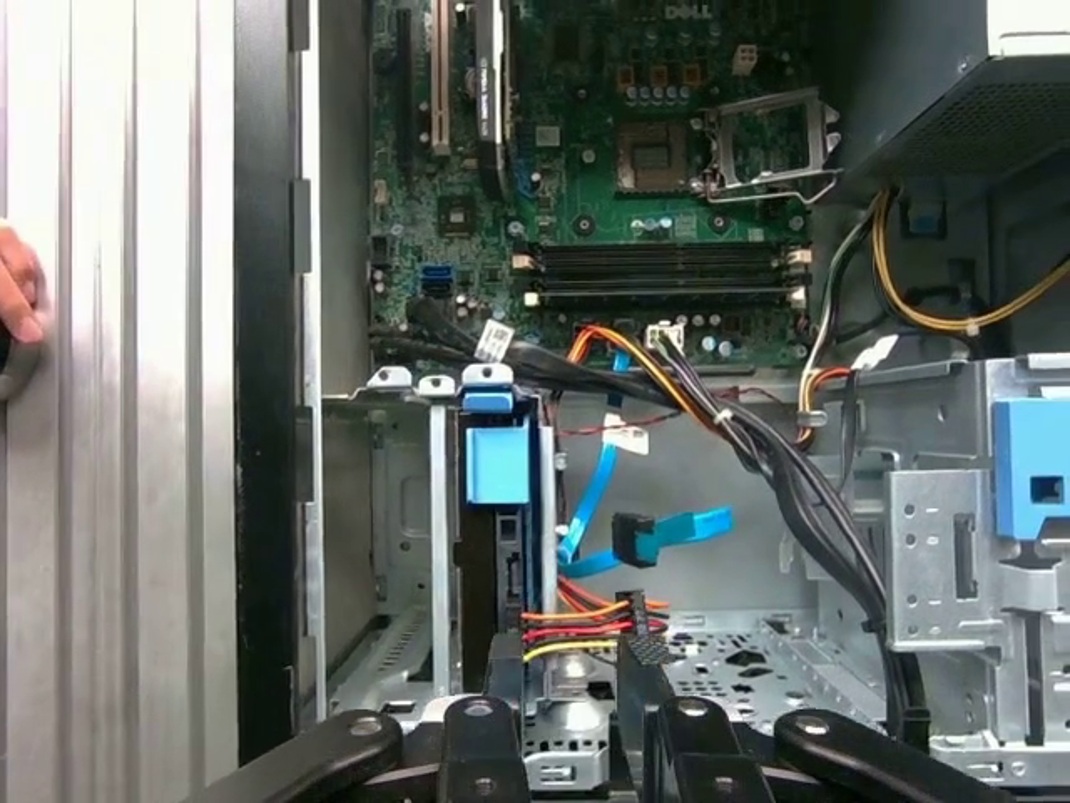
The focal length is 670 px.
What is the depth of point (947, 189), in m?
0.361
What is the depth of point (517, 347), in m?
0.303
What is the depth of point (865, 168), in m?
0.325
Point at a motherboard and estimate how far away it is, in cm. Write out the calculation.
Location: (607, 163)
Edges: (373, 184), (828, 184)
Size in the image = 828 - 373 = 455 px
True size ≈ 24.5 cm
Distance = focal length * true size / size in the image = 670 * 24.5 / 455 = 36.1 cm
